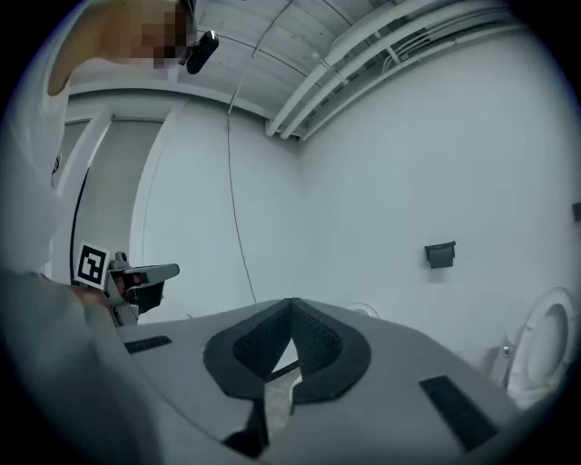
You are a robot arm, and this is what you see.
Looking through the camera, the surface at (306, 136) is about 157 centimetres away.
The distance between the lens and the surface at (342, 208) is 122 centimetres.
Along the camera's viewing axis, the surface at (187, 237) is 83 centimetres out.
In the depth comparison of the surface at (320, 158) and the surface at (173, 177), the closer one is the surface at (173, 177).
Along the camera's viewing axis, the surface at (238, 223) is 109 centimetres out.
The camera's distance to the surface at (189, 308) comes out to 73 centimetres.
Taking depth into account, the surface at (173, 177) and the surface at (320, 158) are 146 centimetres apart.
